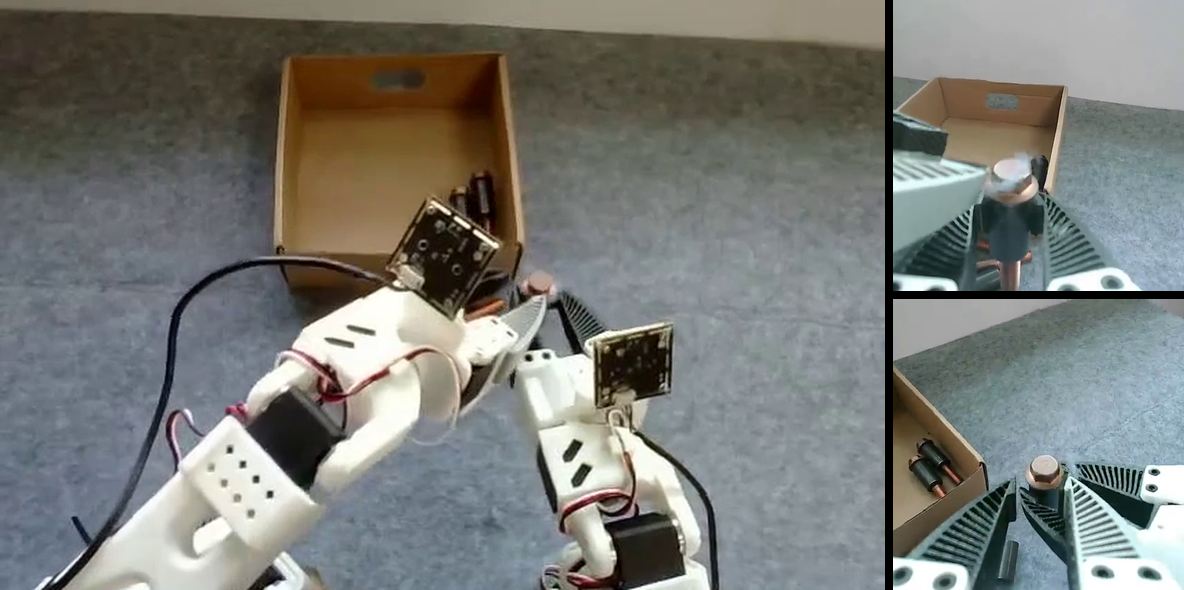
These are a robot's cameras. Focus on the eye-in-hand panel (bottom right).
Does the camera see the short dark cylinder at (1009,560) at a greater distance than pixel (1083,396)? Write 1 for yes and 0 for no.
0
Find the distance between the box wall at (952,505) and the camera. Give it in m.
approx. 0.235 m
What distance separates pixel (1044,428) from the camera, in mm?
approx. 345 mm
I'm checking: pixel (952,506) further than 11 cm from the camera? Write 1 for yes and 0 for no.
1
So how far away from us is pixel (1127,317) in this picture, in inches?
approx. 21.0 in
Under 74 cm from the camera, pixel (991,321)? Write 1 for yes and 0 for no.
1
